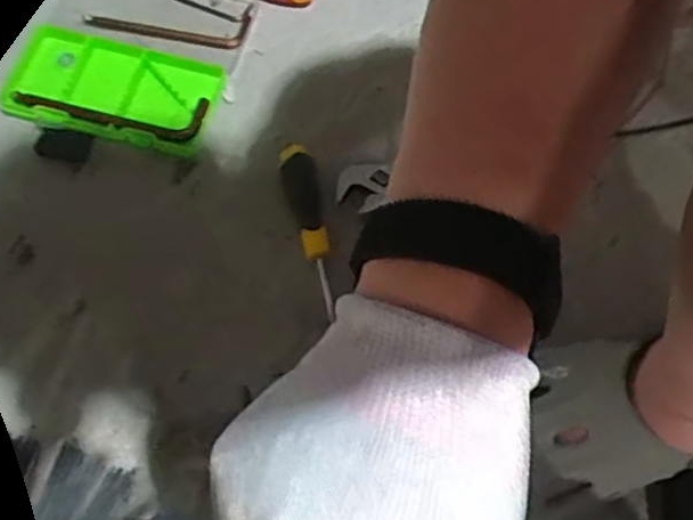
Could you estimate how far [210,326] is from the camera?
58.5 cm

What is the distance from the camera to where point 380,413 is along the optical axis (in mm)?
205

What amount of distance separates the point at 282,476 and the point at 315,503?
1.4 cm

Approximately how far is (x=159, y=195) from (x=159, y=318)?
0.112 metres

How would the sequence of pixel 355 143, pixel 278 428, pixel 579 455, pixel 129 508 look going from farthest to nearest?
pixel 355 143, pixel 129 508, pixel 579 455, pixel 278 428

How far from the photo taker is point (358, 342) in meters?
0.226

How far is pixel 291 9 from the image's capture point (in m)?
0.716

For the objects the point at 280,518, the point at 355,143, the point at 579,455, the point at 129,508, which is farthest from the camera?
the point at 355,143

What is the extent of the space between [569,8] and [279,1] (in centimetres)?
50.1

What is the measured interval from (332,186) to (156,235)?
0.154 metres

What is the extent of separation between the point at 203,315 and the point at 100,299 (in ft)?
0.269

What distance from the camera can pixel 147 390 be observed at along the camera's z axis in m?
0.555

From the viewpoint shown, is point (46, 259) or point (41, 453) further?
point (46, 259)

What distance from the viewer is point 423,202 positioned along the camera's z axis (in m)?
0.239

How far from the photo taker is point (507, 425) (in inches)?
8.48

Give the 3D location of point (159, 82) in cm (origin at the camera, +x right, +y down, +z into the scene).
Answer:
(-17.2, -16.2, 66.6)

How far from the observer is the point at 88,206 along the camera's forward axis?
0.615m

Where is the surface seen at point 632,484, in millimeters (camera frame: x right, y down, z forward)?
(183, 143, 470)

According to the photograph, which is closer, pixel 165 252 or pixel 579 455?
pixel 579 455

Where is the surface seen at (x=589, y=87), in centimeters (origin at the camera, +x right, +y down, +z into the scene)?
(8.6, -6.1, 25.8)

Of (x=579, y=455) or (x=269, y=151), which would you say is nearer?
(x=579, y=455)

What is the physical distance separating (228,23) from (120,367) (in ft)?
1.151

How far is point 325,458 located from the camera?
0.198 m
